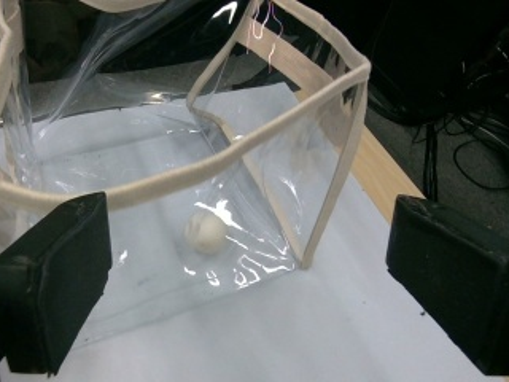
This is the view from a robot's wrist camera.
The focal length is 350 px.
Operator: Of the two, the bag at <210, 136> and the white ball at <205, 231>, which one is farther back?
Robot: the bag
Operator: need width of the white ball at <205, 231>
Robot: about 1.7 inches
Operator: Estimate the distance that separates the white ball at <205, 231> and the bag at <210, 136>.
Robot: about 5.2 inches
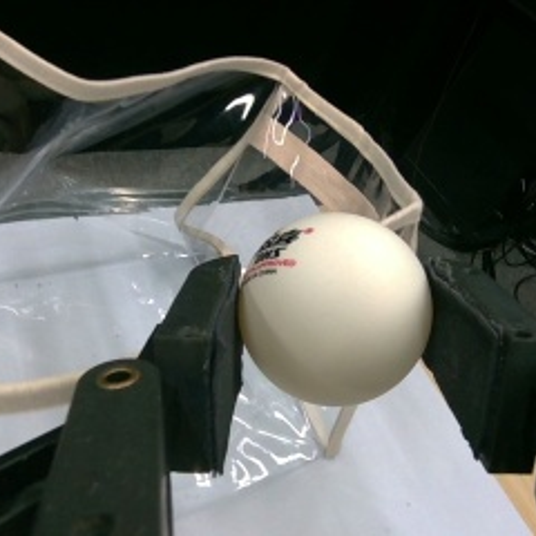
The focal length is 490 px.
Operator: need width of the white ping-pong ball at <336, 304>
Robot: about 1.4 inches
